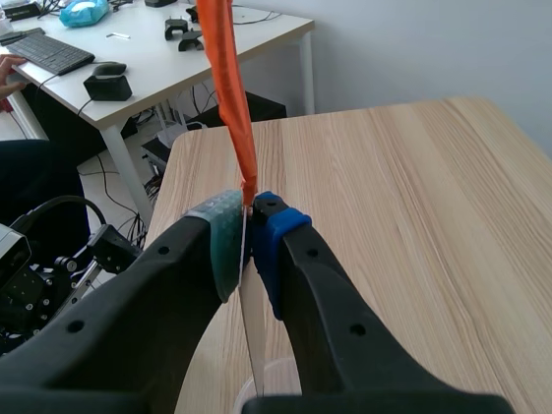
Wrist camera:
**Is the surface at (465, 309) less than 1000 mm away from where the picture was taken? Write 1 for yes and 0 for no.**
1

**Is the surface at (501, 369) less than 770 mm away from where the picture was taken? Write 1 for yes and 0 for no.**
1

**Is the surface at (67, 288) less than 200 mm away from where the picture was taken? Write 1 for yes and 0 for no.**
0

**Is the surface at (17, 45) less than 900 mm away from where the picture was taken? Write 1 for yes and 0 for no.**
0

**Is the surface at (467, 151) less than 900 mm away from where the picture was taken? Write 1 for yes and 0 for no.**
1

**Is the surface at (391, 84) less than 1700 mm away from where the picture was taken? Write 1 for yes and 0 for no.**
1

